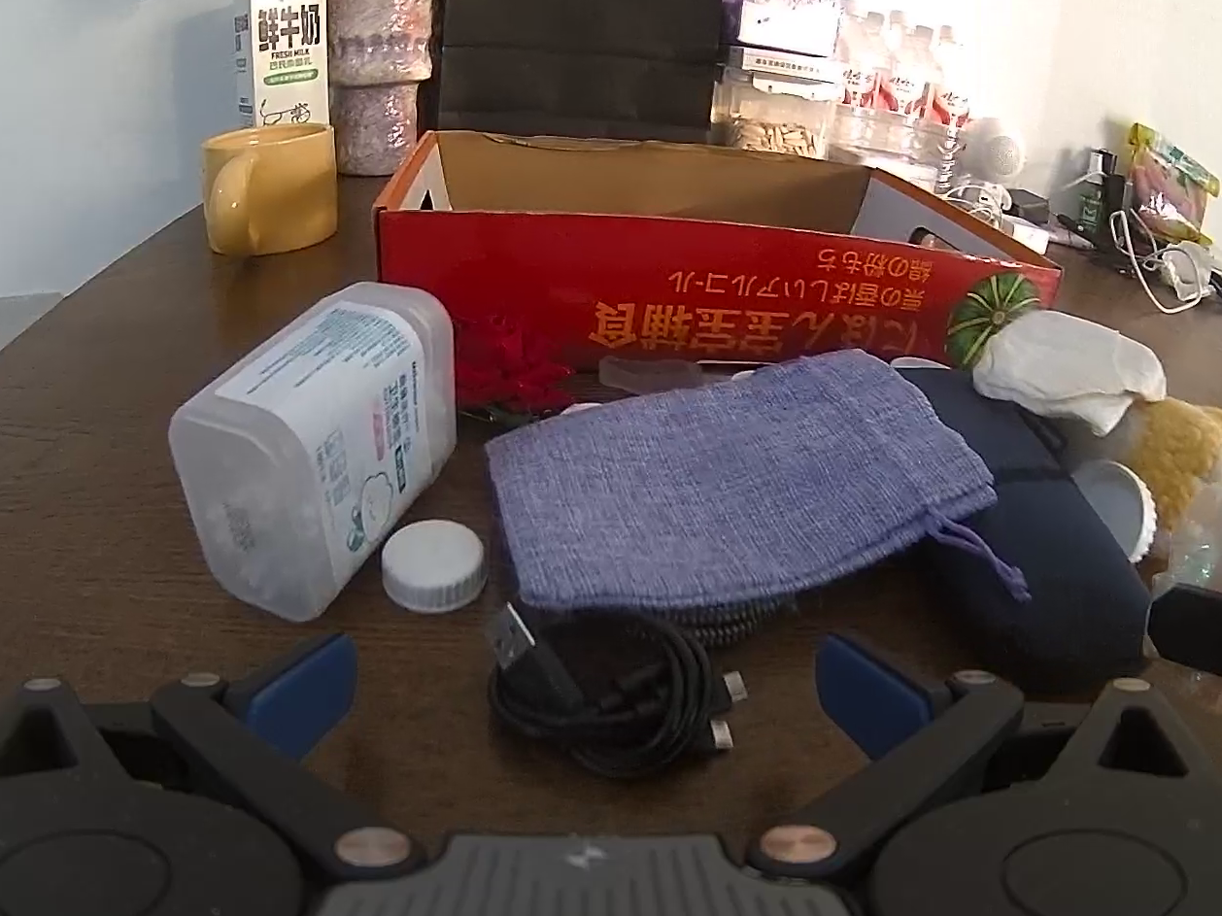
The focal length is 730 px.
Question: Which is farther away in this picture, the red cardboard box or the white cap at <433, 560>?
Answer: the red cardboard box

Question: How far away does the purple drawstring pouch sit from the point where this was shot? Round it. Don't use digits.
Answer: eight inches

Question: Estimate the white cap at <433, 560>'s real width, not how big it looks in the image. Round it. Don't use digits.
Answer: one inch

